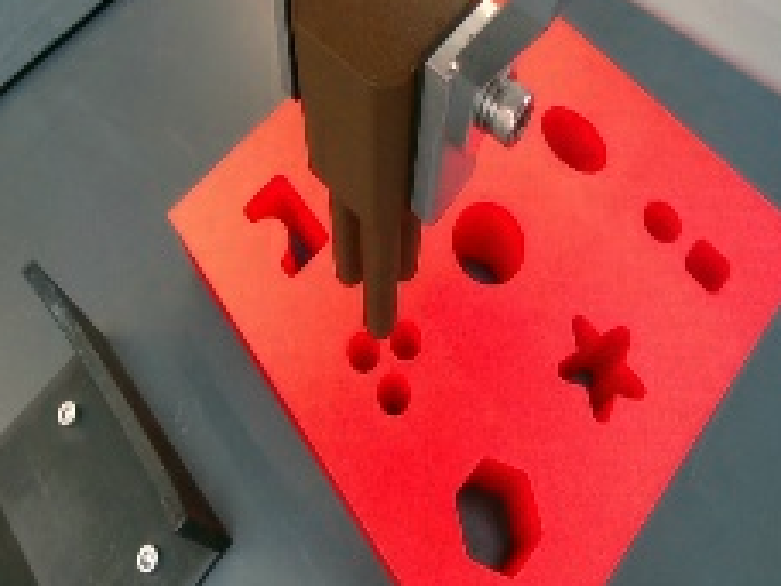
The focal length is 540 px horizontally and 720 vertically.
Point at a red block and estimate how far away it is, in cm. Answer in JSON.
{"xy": [628, 275], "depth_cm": 25.2}
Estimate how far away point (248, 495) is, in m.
0.271
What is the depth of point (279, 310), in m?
0.253
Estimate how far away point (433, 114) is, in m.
0.111
